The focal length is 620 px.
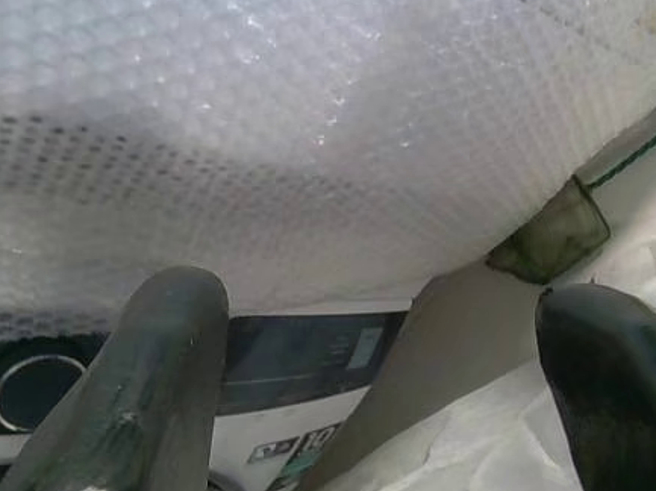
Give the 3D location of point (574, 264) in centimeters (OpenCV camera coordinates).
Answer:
(20.4, 1.6, 50.8)

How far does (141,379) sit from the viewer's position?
65 mm

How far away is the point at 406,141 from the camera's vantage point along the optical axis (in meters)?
0.28

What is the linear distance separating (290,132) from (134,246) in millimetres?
83

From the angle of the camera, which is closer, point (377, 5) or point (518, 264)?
point (377, 5)

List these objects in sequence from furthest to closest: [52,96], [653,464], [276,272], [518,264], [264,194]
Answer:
1. [518,264]
2. [276,272]
3. [264,194]
4. [52,96]
5. [653,464]

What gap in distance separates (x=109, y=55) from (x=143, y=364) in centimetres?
14.9

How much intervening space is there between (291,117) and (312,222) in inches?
2.74

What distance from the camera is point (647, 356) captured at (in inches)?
2.85

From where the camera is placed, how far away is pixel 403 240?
1.146 feet

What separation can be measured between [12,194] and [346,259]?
17.2cm

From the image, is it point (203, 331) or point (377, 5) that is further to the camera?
point (377, 5)

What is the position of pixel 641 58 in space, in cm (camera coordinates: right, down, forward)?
(16.5, -9.9, 32.2)

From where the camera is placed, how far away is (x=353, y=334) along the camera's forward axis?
0.48 m

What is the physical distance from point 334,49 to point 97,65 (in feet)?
0.26

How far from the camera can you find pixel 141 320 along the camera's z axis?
7.7 centimetres

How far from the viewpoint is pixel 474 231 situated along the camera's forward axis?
0.39 meters

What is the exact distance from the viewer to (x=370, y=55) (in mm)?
229

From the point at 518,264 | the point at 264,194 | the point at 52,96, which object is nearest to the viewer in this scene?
the point at 52,96

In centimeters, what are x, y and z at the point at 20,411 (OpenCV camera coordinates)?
(-16.2, 8.7, 32.5)

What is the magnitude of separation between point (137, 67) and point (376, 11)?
85 mm

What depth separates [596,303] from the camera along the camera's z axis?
87 millimetres

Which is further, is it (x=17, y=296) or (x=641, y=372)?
(x=17, y=296)
